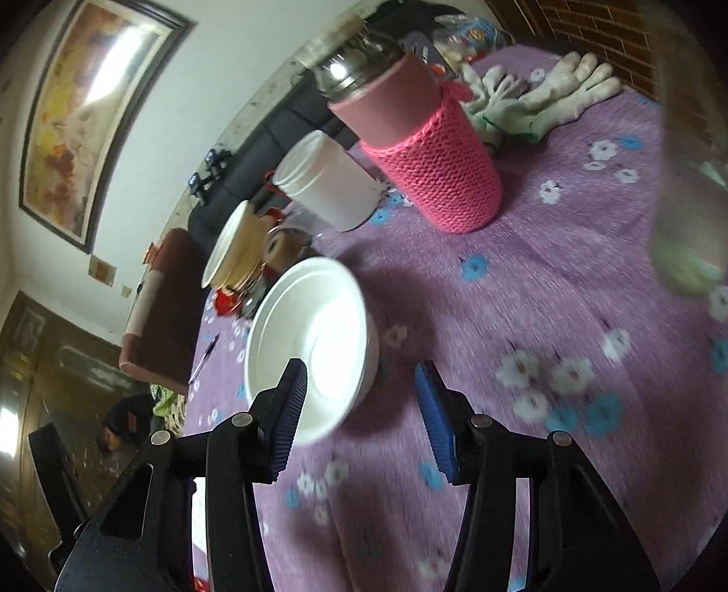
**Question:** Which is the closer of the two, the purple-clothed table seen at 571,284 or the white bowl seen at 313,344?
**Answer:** The purple-clothed table

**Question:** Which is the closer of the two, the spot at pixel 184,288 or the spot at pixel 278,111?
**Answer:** The spot at pixel 278,111

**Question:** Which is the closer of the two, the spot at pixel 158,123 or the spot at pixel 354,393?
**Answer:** The spot at pixel 354,393

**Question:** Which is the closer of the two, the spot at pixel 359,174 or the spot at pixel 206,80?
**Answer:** The spot at pixel 359,174

